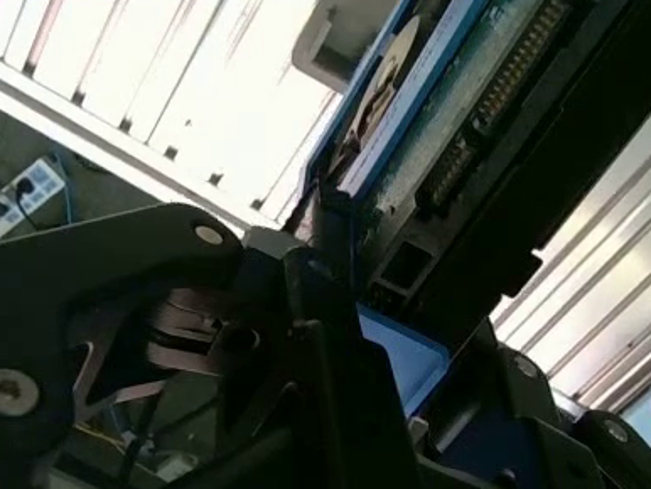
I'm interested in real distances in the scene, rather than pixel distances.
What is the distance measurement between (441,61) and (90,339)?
0.093m

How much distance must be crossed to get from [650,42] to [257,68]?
1.406 feet

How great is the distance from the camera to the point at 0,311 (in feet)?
0.261

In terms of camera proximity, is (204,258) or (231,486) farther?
(204,258)

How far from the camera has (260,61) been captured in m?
0.509

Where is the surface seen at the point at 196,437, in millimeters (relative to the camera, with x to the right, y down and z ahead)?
(-336, 505, 1722)

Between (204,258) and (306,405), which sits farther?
(204,258)

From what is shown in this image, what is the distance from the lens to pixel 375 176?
0.516ft

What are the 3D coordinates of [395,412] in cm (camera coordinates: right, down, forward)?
(0.9, 2.3, 8.9)

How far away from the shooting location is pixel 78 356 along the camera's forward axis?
0.311 ft

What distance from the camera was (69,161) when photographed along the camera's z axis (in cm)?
144.7

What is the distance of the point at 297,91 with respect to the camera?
518mm

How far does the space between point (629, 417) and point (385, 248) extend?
0.559 metres

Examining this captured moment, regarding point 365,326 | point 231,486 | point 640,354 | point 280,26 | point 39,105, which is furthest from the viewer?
point 640,354

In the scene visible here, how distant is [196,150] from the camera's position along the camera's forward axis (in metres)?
0.544

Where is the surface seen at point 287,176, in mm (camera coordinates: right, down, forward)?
(-30, -55, 550)

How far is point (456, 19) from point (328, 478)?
0.106m

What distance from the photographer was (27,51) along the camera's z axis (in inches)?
20.23

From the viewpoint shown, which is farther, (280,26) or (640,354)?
(640,354)

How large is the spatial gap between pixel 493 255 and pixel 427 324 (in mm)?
19

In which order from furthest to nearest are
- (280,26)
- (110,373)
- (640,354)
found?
(640,354) → (280,26) → (110,373)

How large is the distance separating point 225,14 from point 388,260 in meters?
0.412

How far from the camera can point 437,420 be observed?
0.135 metres
